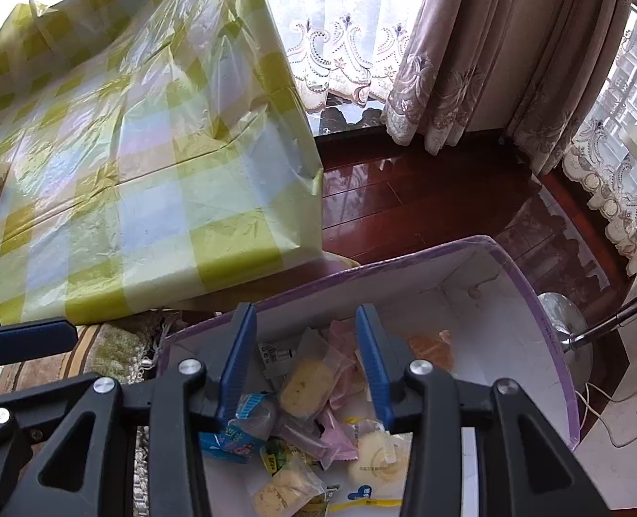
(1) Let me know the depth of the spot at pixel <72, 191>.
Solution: 21.2 cm
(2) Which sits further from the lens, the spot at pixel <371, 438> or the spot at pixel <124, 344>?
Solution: the spot at pixel <371, 438>
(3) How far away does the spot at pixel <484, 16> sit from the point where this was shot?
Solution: 53.5 cm
